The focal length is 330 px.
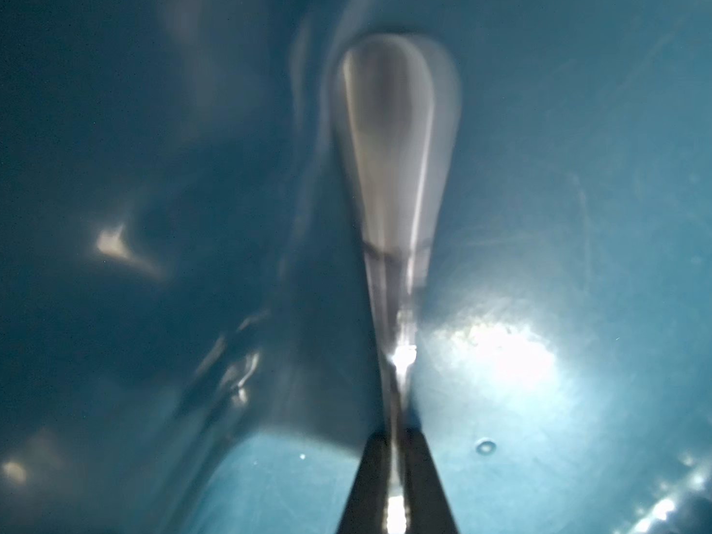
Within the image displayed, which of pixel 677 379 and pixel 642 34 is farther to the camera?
pixel 677 379

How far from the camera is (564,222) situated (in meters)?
0.066

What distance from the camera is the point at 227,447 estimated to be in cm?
9.8

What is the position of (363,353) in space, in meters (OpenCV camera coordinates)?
(0.002, 0.020, 0.080)

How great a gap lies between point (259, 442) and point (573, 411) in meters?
0.090

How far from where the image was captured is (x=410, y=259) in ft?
0.221

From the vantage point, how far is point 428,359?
8.1 centimetres

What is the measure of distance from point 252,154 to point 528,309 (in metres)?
0.068

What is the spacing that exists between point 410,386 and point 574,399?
4.6 centimetres

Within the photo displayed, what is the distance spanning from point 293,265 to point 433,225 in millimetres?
31

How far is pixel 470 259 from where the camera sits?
71mm

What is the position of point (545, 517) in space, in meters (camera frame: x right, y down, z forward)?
(0.065, 0.080, 0.105)

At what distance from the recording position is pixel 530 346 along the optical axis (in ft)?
0.259

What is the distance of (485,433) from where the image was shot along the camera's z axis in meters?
0.091

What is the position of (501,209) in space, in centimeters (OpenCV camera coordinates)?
(3.1, -1.1, 6.6)

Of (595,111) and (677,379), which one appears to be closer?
(595,111)

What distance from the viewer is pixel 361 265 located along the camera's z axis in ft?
0.229

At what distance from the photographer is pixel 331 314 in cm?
7.6

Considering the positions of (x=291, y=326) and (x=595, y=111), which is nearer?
(x=595, y=111)

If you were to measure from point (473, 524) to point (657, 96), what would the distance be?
125 millimetres
